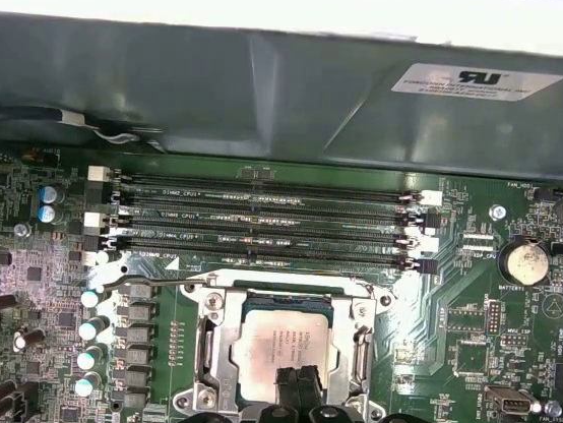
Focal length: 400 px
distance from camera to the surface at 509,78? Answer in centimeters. It's about 8.4 cm away.
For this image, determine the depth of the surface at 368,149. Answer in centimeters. Close to 16.2 cm.
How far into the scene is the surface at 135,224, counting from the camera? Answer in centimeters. 18.9 cm from the camera.
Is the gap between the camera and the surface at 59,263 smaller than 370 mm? Yep.
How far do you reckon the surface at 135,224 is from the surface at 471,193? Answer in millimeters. Straight line: 163 mm.
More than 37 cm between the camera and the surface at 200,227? Nope.
